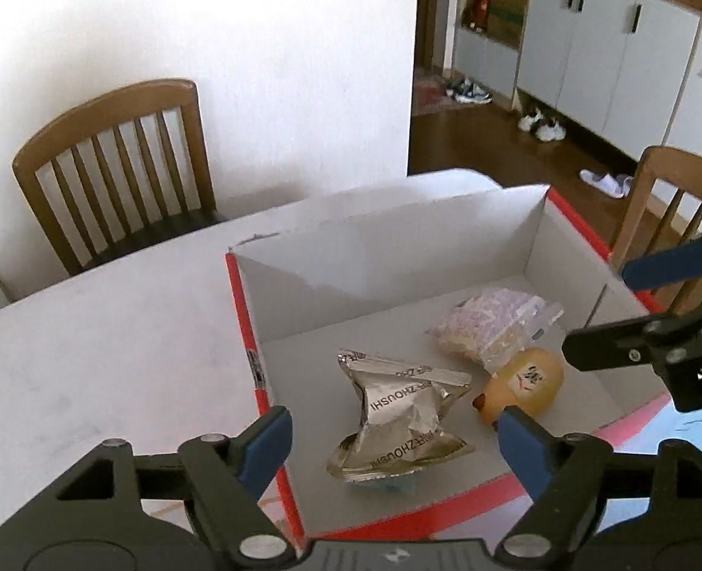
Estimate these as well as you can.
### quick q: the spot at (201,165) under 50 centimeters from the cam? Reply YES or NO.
NO

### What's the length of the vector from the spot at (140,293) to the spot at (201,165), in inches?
I get 27.2 inches.

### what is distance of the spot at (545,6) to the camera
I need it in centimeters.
I'd say 188.8 centimeters.

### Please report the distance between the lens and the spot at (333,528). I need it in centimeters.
The spot at (333,528) sits about 27.3 centimeters away.

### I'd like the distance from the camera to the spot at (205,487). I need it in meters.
0.075 meters.

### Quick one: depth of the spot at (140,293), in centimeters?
The spot at (140,293) sits about 44.9 centimeters away.

